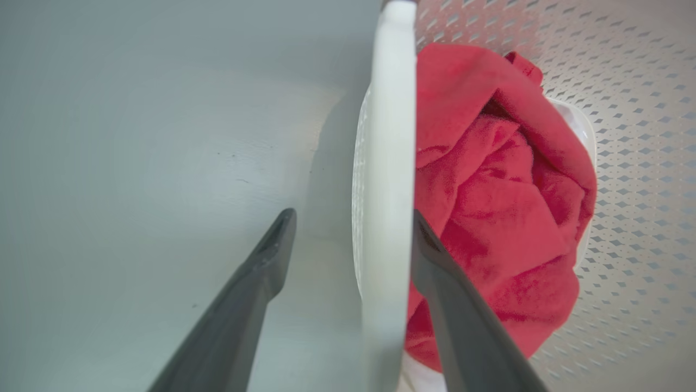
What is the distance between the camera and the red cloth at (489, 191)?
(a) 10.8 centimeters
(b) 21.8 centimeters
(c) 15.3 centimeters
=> (a) 10.8 centimeters
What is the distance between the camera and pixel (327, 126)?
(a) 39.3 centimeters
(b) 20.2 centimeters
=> (b) 20.2 centimeters
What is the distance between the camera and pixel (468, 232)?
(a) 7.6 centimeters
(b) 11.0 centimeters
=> (b) 11.0 centimeters
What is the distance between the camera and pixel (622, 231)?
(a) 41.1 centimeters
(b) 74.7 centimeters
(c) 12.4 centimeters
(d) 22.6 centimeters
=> (d) 22.6 centimeters
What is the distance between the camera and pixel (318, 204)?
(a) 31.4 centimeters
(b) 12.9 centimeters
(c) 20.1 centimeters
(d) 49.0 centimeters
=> (c) 20.1 centimeters
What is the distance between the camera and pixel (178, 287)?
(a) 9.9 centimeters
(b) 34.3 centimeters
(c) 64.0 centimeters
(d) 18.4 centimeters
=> (d) 18.4 centimeters
